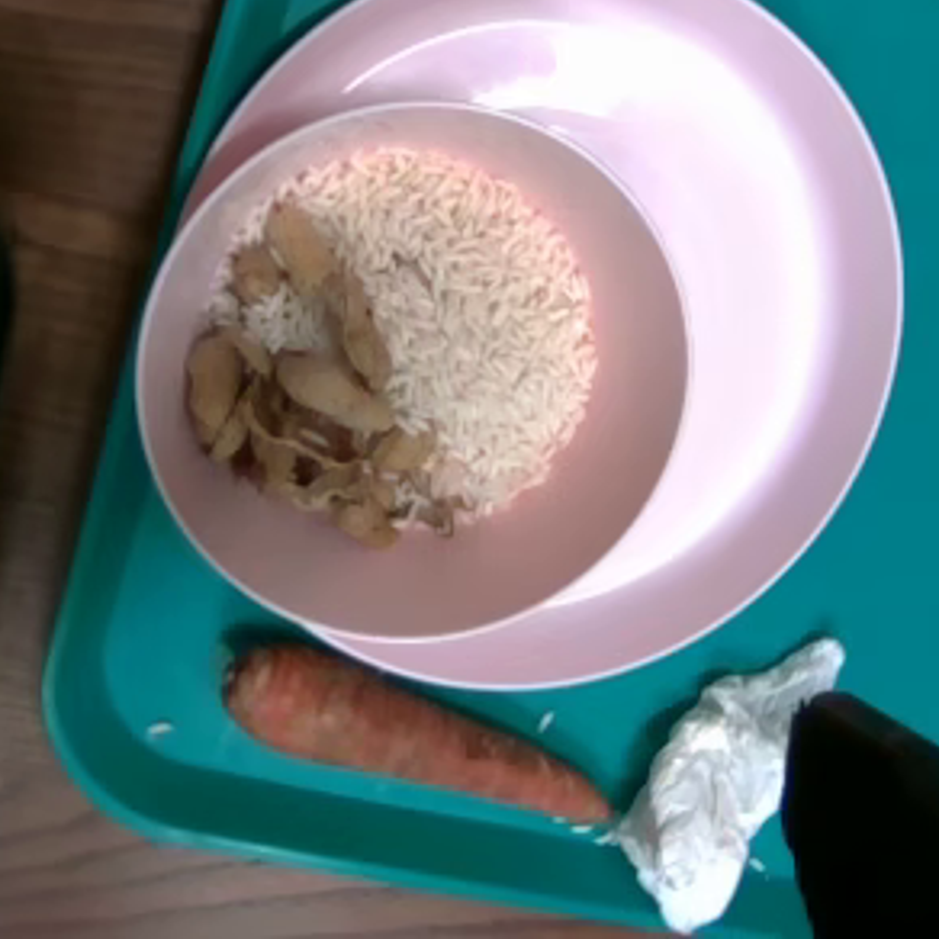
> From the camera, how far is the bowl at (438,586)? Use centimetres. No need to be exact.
25
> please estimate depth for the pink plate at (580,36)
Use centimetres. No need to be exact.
25
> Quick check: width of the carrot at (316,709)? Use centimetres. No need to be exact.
2
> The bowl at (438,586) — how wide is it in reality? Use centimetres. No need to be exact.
12
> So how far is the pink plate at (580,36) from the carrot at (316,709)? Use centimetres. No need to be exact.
18
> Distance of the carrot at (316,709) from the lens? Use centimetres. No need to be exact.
27
